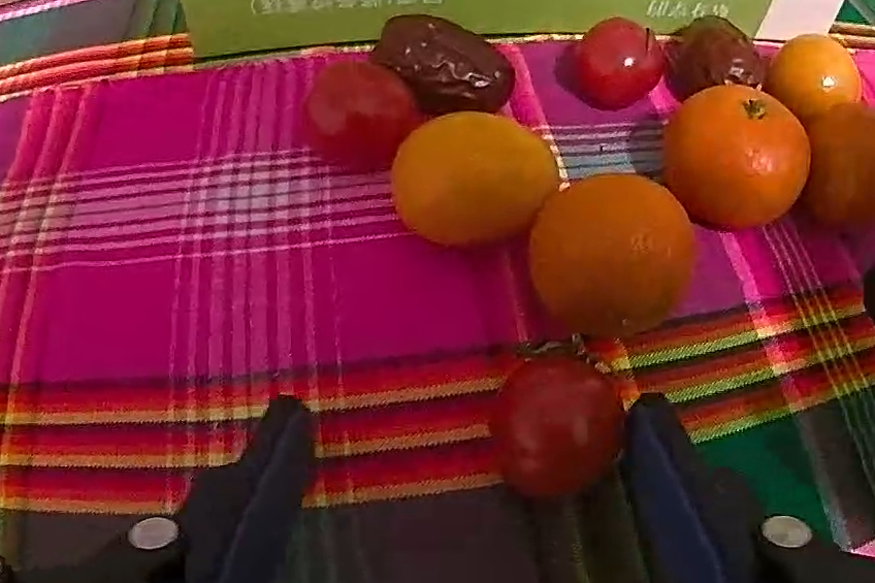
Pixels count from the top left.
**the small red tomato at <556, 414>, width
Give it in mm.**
24 mm

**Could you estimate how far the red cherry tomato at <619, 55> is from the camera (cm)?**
17.7 cm

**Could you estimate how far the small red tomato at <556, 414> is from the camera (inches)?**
4.3 in

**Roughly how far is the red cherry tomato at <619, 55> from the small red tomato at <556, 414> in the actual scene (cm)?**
11.2 cm

